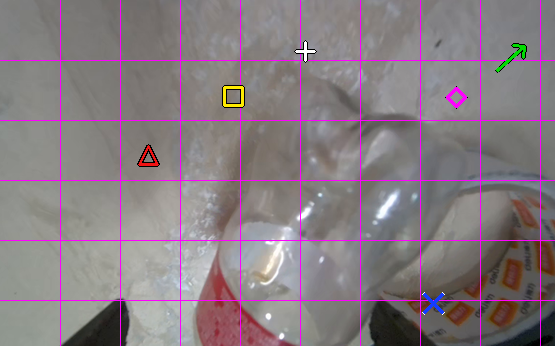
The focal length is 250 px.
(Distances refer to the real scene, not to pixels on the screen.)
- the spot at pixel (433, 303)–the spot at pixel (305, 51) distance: 14.2 cm
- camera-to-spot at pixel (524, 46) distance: 10.9 cm
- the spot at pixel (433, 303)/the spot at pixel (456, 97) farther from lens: the spot at pixel (433, 303)
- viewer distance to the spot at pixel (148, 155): 11.6 cm
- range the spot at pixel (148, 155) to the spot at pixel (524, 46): 16.3 cm
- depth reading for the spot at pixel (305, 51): 10.5 cm
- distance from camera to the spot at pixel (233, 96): 10.9 cm
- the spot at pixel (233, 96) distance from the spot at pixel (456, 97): 9.5 cm
